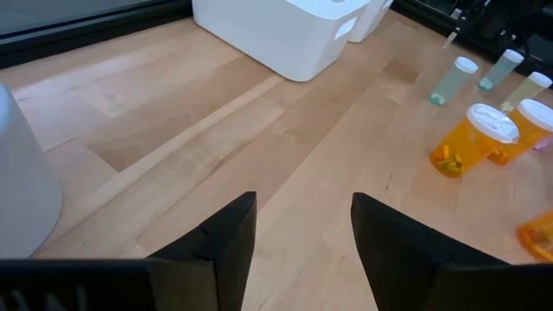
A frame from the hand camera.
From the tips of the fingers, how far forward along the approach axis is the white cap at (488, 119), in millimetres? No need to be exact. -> ~149 mm
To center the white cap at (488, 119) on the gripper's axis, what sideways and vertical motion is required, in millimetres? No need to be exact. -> Right 177 mm, up 3 mm
